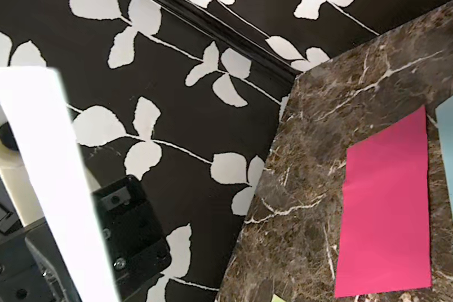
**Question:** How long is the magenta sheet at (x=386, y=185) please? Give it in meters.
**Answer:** 0.200m

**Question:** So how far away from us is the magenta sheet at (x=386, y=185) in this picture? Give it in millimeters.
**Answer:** 481mm

